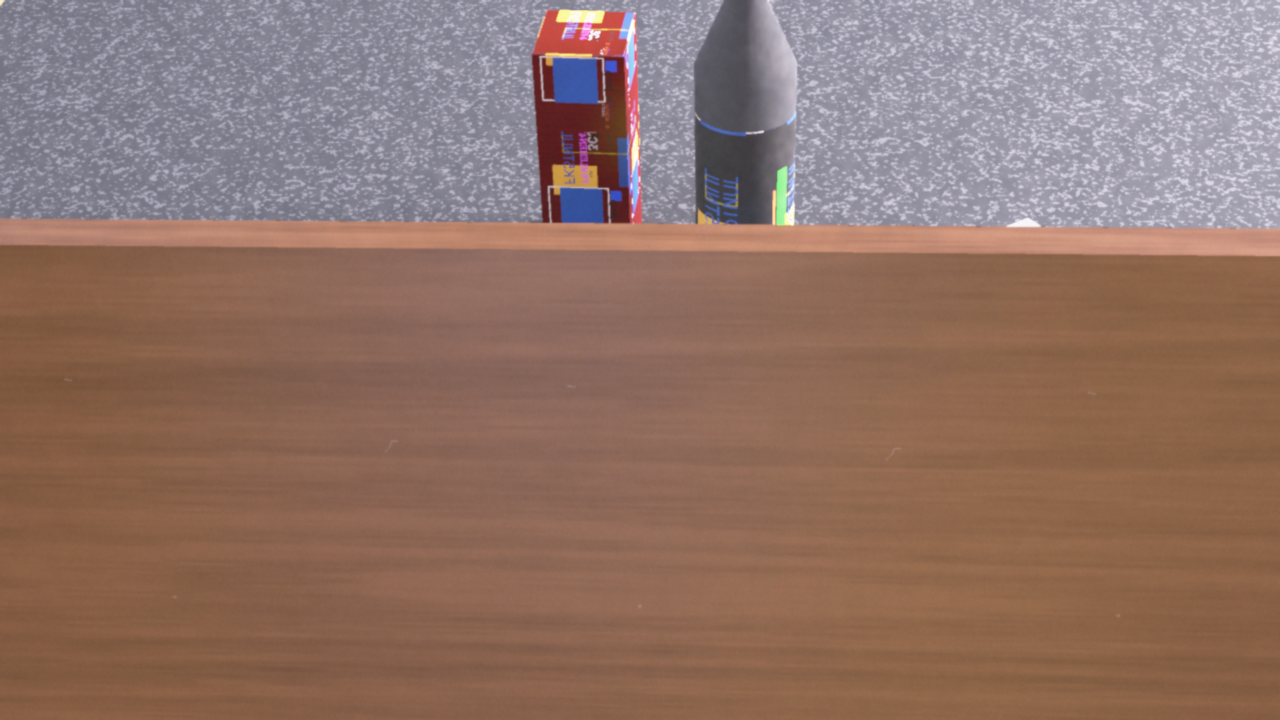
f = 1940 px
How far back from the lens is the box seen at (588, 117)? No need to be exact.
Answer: About 1.5 meters.
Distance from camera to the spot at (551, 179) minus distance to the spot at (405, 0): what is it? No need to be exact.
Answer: About -0.5 meters.
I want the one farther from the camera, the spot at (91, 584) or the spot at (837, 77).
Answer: The spot at (837, 77).
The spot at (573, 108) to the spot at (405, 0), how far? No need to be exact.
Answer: About 0.6 meters.
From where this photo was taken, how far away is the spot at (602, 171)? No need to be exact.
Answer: About 1.5 meters.
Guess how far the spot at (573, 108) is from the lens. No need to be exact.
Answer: About 1.5 meters.
